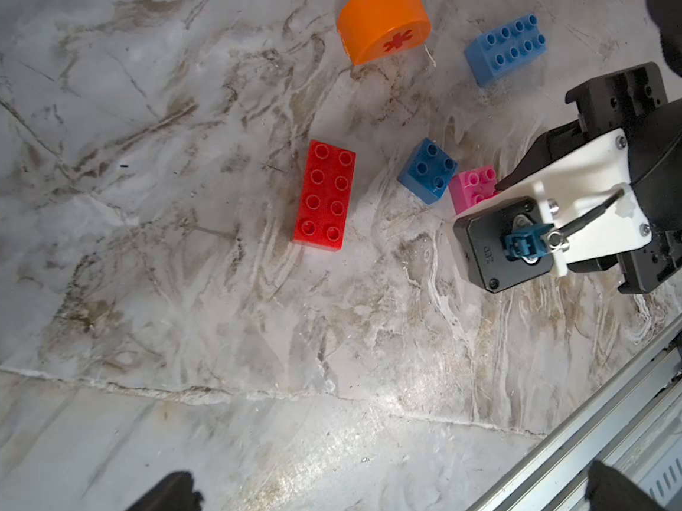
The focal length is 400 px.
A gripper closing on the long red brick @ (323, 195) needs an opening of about 0.031 metres.
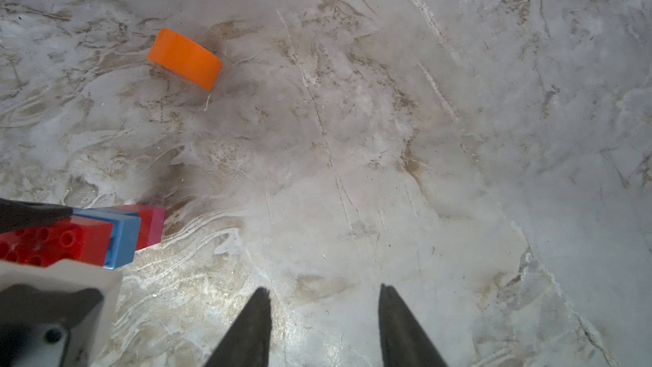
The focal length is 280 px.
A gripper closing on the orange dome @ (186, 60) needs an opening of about 0.033 metres.
